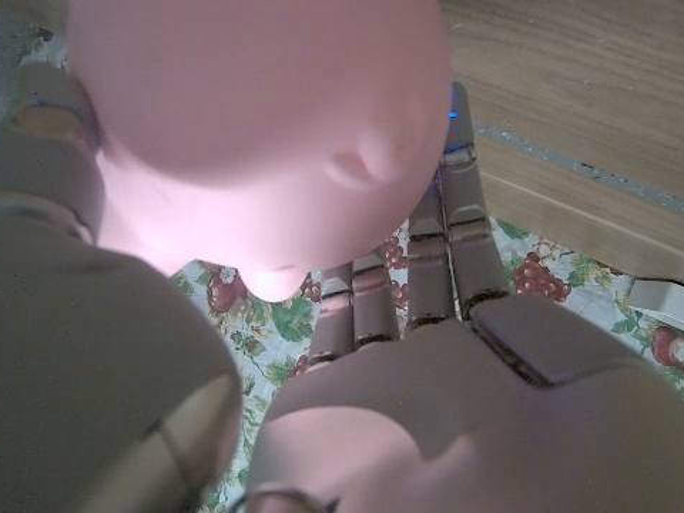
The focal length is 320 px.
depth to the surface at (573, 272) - 506 mm
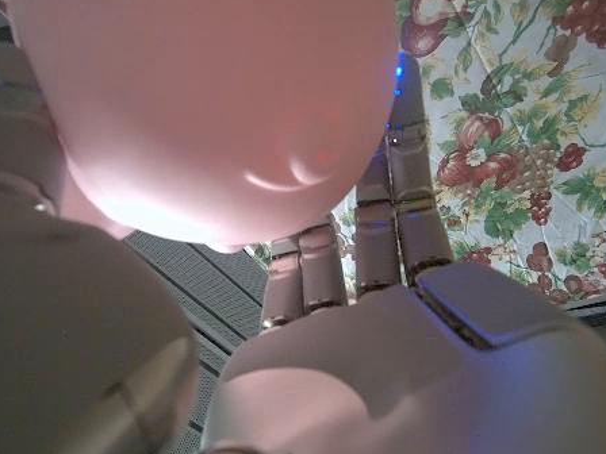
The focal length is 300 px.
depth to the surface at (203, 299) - 1402 mm
